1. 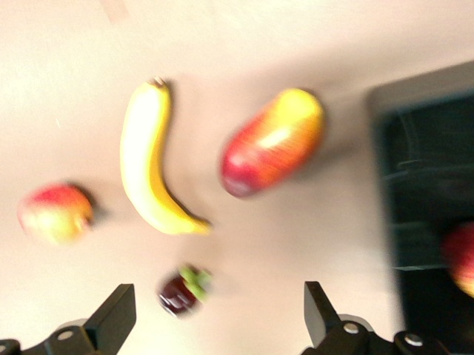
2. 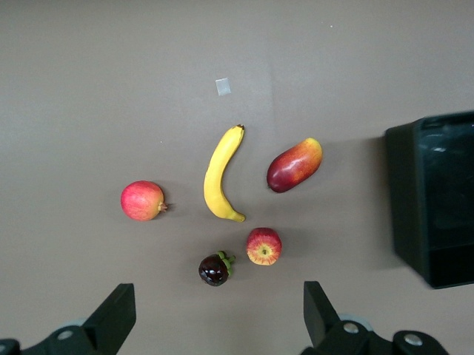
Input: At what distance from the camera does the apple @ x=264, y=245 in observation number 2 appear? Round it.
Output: 0.54 m
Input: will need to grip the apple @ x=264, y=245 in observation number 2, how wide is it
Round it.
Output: 0.07 m
